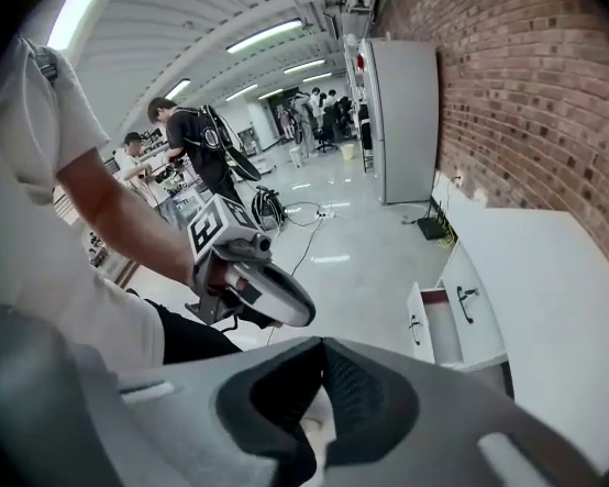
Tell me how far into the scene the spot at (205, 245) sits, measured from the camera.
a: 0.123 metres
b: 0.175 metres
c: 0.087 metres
b
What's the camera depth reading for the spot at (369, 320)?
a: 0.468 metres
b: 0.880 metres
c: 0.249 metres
b
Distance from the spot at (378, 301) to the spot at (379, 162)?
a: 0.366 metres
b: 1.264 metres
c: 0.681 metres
b
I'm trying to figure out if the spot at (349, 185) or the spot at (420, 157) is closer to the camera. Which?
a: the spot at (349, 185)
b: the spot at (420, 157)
b
